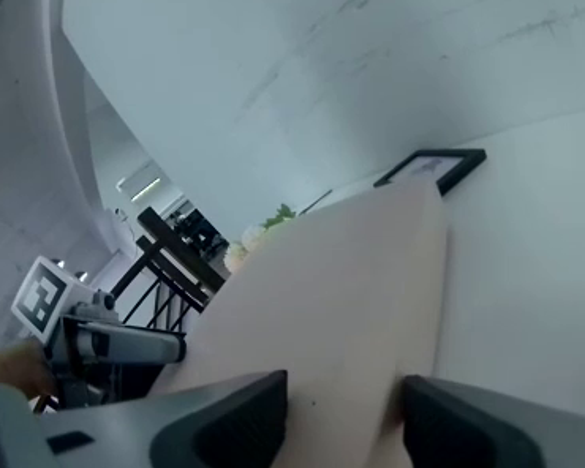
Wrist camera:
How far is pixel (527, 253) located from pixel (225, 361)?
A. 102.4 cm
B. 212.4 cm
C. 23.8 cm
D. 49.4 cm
C
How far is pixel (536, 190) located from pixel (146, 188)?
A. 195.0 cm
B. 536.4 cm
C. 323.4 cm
B
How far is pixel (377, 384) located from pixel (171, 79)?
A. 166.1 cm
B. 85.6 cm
B
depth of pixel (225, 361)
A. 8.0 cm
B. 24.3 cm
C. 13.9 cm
C
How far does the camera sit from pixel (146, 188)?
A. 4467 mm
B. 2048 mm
A
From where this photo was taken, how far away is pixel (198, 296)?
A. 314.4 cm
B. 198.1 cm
A
